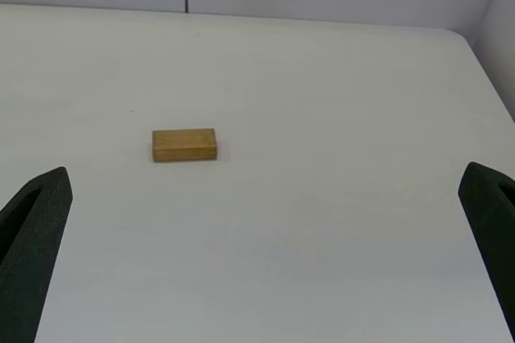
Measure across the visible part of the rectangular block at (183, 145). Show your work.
True size ~ 5.9 cm
Opposite edges: (151, 147), (217, 143)
Apparent size = sqrt((217 - 151)**2 + (147 - 143)**2) = 66 px
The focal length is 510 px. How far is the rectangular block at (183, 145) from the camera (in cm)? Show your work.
Depth = focal length * true size / apparent size = 510 * 5.9 / 66 = 45.6 cm
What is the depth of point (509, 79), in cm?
57.2
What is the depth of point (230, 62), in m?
0.581
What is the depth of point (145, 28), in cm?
64.1
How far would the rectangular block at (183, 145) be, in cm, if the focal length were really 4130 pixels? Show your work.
Depth = focal length * true size / apparent size = 4130 * 5.9 / 66 = 369.2 cm
